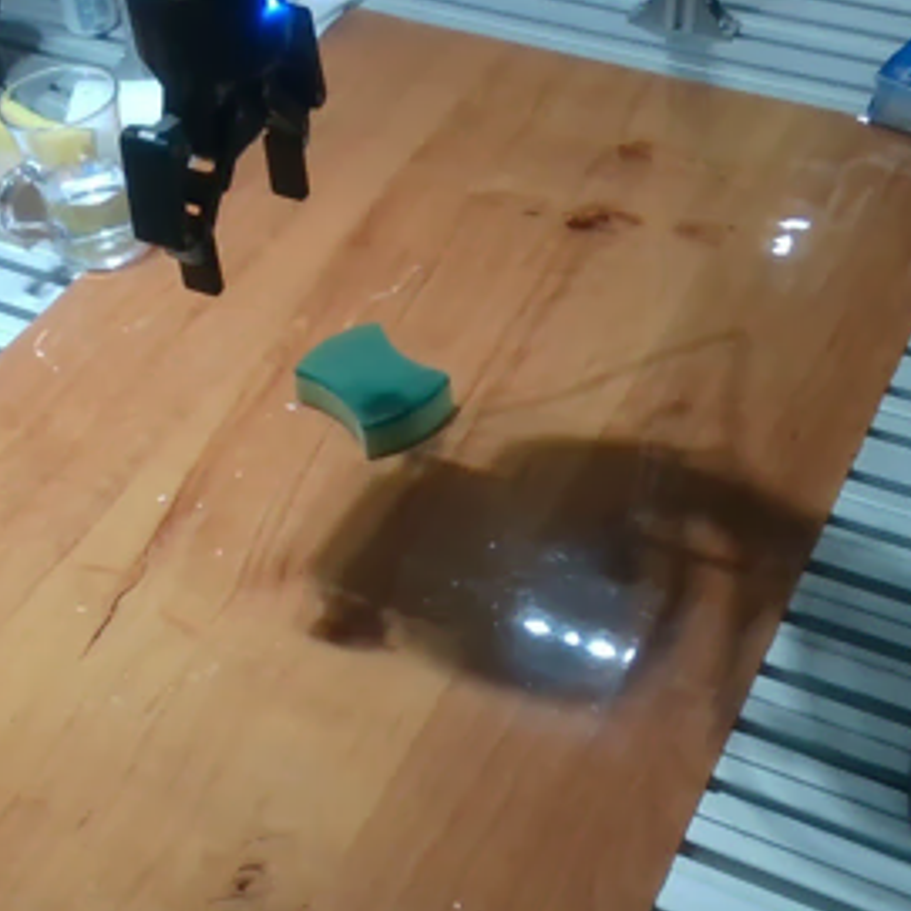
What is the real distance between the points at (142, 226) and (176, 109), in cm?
5.9
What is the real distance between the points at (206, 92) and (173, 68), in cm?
2.1
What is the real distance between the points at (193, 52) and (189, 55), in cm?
0.2
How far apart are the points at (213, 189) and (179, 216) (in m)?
0.026
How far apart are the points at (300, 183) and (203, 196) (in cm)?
10.0
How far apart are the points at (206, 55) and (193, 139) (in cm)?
4.5
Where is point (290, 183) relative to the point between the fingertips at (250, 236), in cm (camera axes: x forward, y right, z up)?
1.8, 2.0, 3.4
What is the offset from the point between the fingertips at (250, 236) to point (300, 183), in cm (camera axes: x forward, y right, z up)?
1.4, 2.6, 3.3
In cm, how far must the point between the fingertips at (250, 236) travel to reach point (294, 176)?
4.4
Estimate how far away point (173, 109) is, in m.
0.746
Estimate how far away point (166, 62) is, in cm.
72.5
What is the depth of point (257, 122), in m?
0.789
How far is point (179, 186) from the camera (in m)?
0.742
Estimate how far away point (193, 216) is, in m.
0.768
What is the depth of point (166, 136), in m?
0.723
